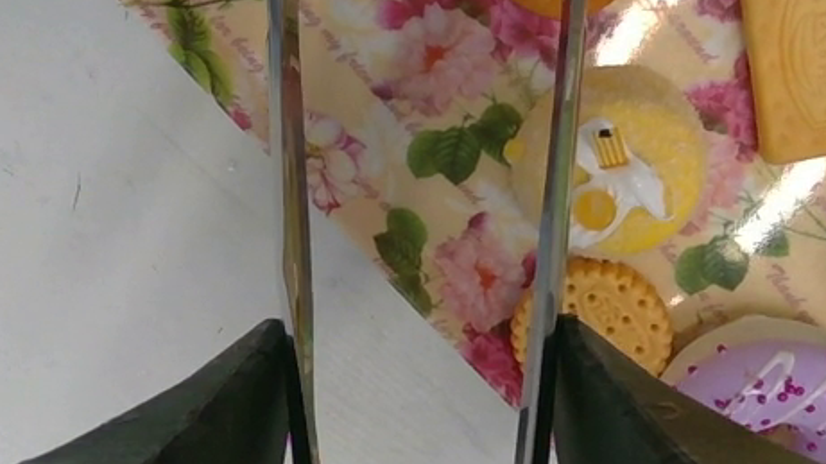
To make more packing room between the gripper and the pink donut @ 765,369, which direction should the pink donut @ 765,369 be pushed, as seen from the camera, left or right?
right
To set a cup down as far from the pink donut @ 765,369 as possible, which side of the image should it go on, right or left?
left
